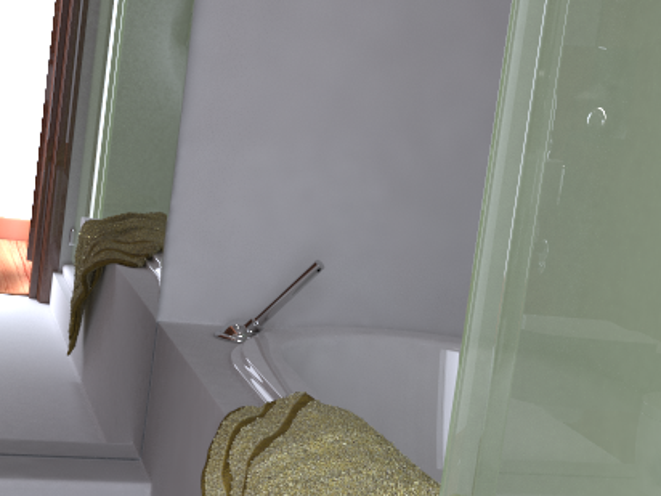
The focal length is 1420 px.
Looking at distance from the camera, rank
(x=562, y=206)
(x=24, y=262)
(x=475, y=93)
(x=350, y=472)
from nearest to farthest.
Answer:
1. (x=562, y=206)
2. (x=350, y=472)
3. (x=24, y=262)
4. (x=475, y=93)

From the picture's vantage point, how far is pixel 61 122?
316 centimetres

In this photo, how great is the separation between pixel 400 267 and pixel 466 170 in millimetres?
283

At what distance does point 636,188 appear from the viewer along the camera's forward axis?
1275mm

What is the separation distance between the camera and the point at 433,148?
341 centimetres

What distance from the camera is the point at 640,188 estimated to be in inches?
49.9

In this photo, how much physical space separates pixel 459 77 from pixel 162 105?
27.9 inches

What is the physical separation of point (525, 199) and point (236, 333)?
1733mm

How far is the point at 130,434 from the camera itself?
3.30m

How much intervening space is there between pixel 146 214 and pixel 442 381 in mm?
772

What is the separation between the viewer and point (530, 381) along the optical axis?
1.46m

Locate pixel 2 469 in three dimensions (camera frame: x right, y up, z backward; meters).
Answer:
(-0.70, -0.48, -3.15)

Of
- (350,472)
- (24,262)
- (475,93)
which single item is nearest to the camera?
(350,472)

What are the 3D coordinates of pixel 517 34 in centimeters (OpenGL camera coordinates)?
(20, 23, -151)

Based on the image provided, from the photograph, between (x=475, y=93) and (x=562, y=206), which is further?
(x=475, y=93)

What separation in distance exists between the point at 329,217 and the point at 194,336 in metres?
0.44

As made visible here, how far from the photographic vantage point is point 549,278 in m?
1.44

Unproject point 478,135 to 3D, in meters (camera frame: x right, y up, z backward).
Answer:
(0.36, 0.27, -3.43)

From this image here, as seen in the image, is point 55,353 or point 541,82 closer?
point 541,82

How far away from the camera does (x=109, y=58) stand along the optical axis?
3.16 meters

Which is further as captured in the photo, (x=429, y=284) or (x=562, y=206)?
(x=429, y=284)

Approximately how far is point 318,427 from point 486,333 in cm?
78

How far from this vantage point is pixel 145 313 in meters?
3.27
